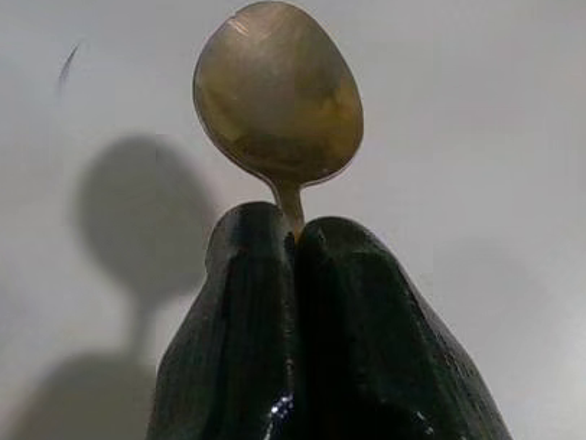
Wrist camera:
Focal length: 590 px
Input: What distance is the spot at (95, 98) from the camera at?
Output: Close to 17.4 centimeters.
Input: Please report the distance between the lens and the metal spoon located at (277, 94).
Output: It's roughly 13.0 centimeters from the lens.
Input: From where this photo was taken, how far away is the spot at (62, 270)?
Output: 12.5 centimeters or so.
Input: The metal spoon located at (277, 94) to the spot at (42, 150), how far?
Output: 6.6 centimeters or so.
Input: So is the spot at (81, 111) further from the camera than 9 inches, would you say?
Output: no
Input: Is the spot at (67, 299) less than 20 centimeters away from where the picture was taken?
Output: yes
